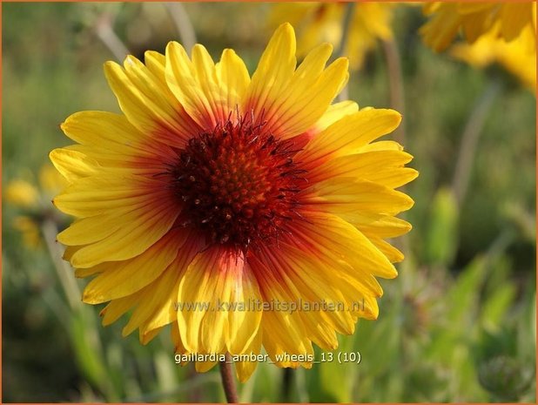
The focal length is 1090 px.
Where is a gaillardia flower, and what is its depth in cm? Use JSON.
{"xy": [233, 201], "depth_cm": 22.2}
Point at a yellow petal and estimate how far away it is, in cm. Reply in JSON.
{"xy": [357, 197], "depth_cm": 21.5}
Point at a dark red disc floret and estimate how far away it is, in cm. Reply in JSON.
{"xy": [238, 184], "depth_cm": 22.2}
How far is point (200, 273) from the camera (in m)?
0.22
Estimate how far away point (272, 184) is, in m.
0.22
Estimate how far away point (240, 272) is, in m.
0.22
